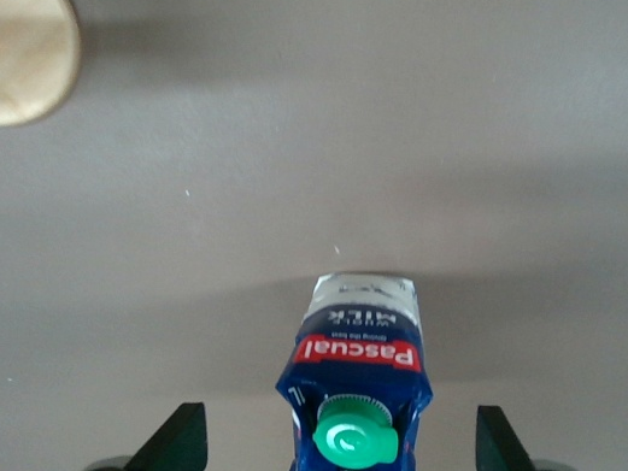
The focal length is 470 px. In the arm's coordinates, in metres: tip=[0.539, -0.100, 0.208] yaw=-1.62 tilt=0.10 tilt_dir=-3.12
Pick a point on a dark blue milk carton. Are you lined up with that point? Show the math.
Dark blue milk carton: at (354, 384)
Going straight down, the gripper lands at: (345, 387)
Error right in the image ≈ 0.004 m
Error up in the image ≈ 0.000 m
Image right, in the arm's axes = (cos(yaw), sin(yaw)) = (cos(-1.62), sin(-1.62)) = (-0.049, -0.999)
Image up, in the arm's axes = (-sin(yaw), cos(yaw)) = (0.999, -0.049)
Move = error right × image right + error up × image up = 0.004 × (-0.049, -0.999) + 0.000 × (0.999, -0.049) = (0.000, -0.004) m
New position = tip + move = (0.539, -0.100) + (0.000, -0.004) = (0.539, -0.104) m
Length of the move = √(0.000² + (-0.004)²) = 0.004 m
Lined up (within 0.02 m)? 0.004 < 0.02, so yes
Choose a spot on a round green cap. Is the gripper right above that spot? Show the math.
Round green cap: at (354, 435)
Going straight down, the gripper lands at: (345, 387)
Error right in the image ≈ 0.004 m
Error up in the image ≈ -0.017 m
Image right, in the arm's axes = (cos(yaw), sin(yaw)) = (cos(-1.62), sin(-1.62)) = (-0.049, -0.999)
Image up, in the arm's axes = (-sin(yaw), cos(yaw)) = (0.999, -0.049)
Move = error right × image right + error up × image up = 0.004 × (-0.049, -0.999) + (-0.017) × (0.999, -0.049) = (-0.017, -0.003) m
New position = tip + move = (0.539, -0.100) + (-0.017, -0.003) = (0.522, -0.103) m
Length of the move = √((-0.017)² + (-0.003)²) = 0.017 m
Lined up (within 0.02 m)? 0.017 < 0.02, so yes
